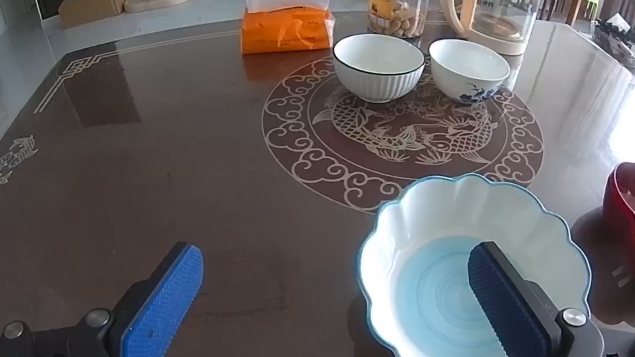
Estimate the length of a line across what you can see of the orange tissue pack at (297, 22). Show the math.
Actual size ≈ 14.5 cm
Edges: (241, 21), (334, 24)
Apparent size = √((334 − 241)² + (24 − 21)²) = 93 px
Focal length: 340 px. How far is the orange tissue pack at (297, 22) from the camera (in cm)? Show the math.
Distance from the camera = focal length × actual size ÷ apparent size = 340 × 14.5 ÷ 93 = 53.0 cm
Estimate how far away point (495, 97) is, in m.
0.451
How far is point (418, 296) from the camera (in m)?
0.232
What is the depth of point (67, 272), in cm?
23.0
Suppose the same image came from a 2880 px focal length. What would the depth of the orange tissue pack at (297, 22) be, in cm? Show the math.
Distance from the camera = focal length × actual size ÷ apparent size = 2880 × 14.5 ÷ 93 = 449.0 cm
